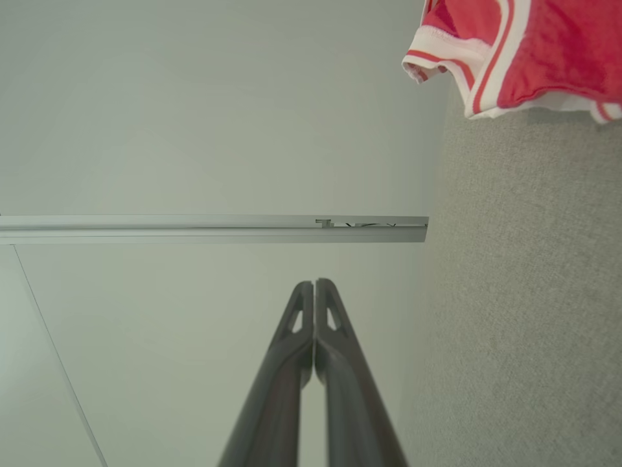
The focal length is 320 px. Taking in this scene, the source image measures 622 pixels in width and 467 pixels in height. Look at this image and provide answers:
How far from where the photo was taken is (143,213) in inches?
29.98

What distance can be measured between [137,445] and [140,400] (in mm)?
225

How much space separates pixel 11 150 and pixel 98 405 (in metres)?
0.80

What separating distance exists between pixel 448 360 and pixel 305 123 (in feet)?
1.76

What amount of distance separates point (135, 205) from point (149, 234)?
0.07 meters

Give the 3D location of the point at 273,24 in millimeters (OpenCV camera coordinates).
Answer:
(-73, -393, 621)

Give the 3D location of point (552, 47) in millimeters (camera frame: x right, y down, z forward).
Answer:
(89, -68, 119)

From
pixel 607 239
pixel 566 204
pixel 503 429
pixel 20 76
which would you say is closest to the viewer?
pixel 607 239

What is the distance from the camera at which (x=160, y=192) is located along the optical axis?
2.433 ft

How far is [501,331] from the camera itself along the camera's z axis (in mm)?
223

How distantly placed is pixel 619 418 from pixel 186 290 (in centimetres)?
84.8

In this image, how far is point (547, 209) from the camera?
18.6cm

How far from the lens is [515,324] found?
206mm

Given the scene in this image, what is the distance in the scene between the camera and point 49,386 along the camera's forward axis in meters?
0.96

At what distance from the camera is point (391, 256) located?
784 mm

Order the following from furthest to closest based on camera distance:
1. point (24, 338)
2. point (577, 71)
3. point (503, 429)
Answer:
point (24, 338), point (503, 429), point (577, 71)

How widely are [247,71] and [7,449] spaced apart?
1.58 m

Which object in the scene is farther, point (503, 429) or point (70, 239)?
point (70, 239)

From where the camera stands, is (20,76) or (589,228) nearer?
(589,228)

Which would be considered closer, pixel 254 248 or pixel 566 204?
pixel 566 204

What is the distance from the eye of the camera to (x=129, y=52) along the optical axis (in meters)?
0.65

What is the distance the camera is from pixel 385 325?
0.85 meters

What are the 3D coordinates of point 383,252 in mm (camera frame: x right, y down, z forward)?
(175, 45, 782)
